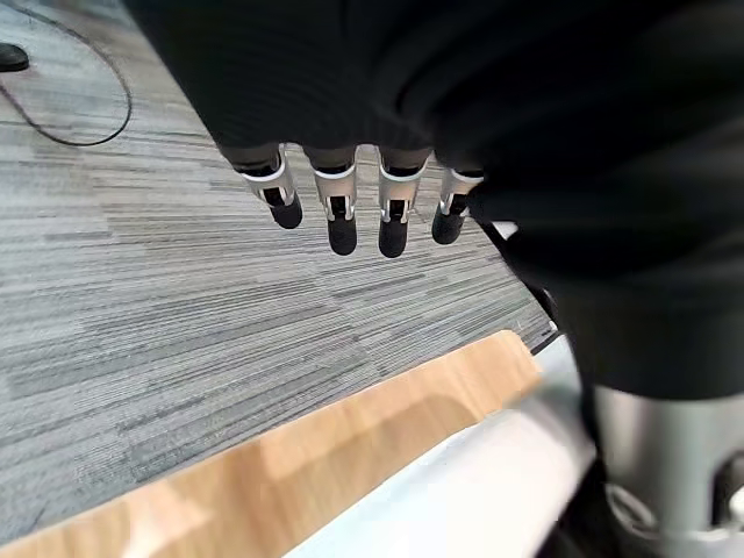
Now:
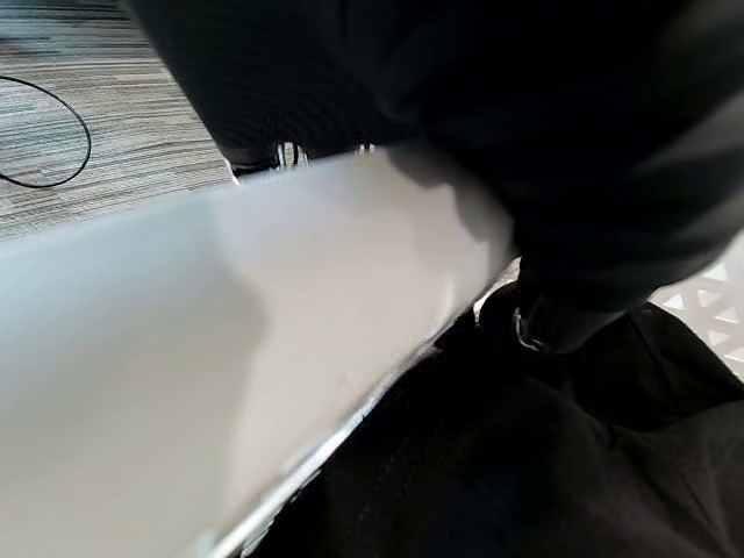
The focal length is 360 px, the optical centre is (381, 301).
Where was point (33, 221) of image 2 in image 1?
[49, 174]
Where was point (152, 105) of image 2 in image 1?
hidden
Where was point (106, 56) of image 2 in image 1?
hidden
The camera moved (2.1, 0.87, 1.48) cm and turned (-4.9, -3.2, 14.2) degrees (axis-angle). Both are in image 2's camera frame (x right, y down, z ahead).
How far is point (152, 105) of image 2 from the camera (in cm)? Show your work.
Same point in image 1: hidden, so can't triangulate
Depth by eye ≈ 83.2 cm
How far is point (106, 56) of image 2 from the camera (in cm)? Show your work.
Same point in image 1: hidden, so can't triangulate
Depth by eye ≈ 85.5 cm
